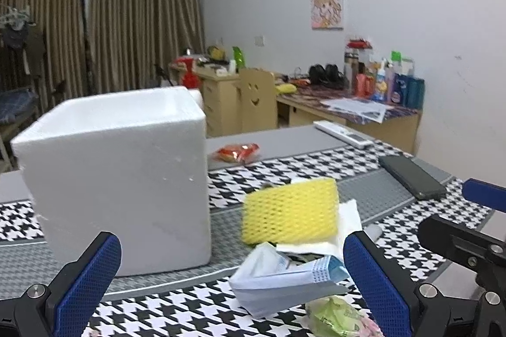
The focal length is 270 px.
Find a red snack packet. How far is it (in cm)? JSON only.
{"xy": [233, 152], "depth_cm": 51.6}
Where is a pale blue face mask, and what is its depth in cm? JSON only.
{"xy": [267, 285], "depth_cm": 18.2}
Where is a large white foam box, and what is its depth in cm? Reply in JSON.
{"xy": [118, 163], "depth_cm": 20.4}
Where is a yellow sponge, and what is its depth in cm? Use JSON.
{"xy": [296, 212], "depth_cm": 27.8}
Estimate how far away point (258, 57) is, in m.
2.42
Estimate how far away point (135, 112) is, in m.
0.35
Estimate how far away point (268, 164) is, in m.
0.51
